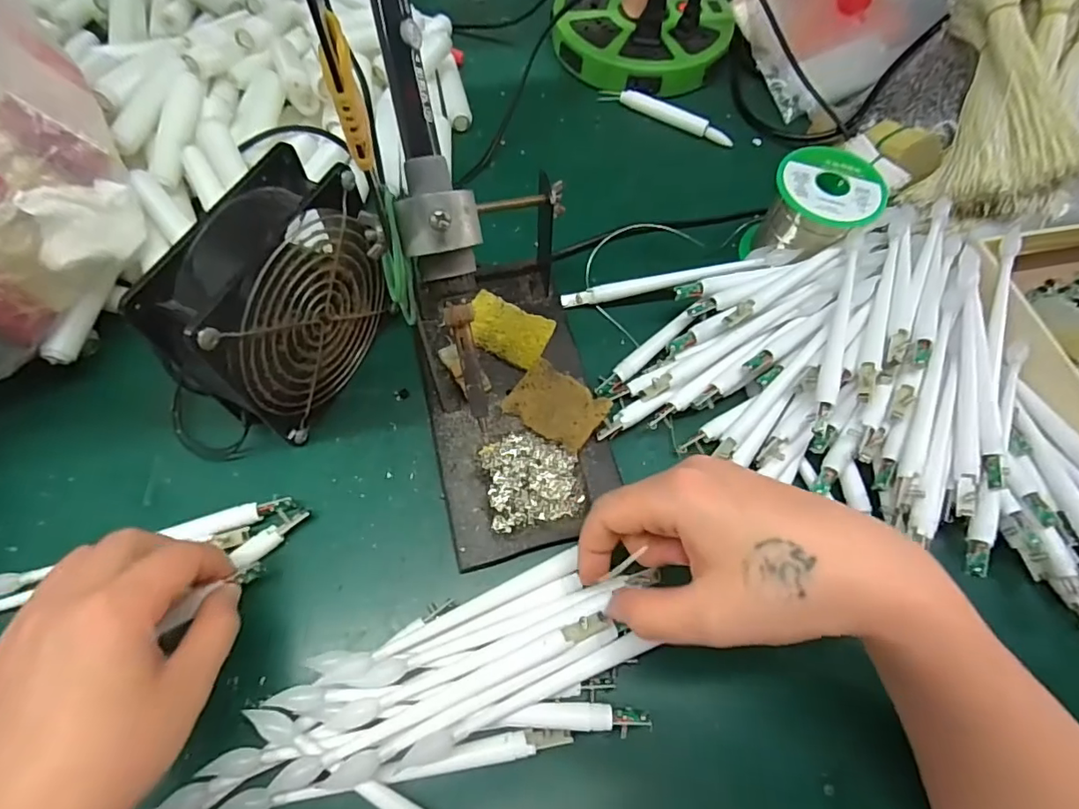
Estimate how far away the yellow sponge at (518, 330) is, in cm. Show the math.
Edge pixels: (471, 301), (552, 337)
True size ≈ 5.7 cm
Size in pixels = √((552 − 471)² + (337 − 301)²) = 89 px
Focal length ≈ 530 px
Depth = focal length × true size ÷ size in pixels = 530 × 5.7 ÷ 89 = 33.9 cm
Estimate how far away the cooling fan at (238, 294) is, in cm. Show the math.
Edge pixels: (162, 365), (353, 174)
True size ≈ 14.4 cm
Size in pixels = √((353 − 162)² + (365 − 174)²) = 270 px
Depth = focal length × true size ÷ size in pixels = 530 × 14.4 ÷ 270 = 28.3 cm
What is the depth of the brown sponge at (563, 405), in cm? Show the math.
Edge pixels: (519, 380), (595, 430)
True size ≈ 5.5 cm
Size in pixels = √((595 − 519)² + (430 − 380)²) = 91 px
Depth = focal length × true size ÷ size in pixels = 530 × 5.5 ÷ 91 = 32.0 cm
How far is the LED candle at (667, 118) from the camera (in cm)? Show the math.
Edge pixels: (600, 92), (733, 143)
True size ≈ 12.2 cm
Size in pixels = √((733 − 600)² + (143 − 92)²) = 142 px
Depth = focal length × true size ÷ size in pixels = 530 × 12.2 ÷ 142 = 45.5 cm
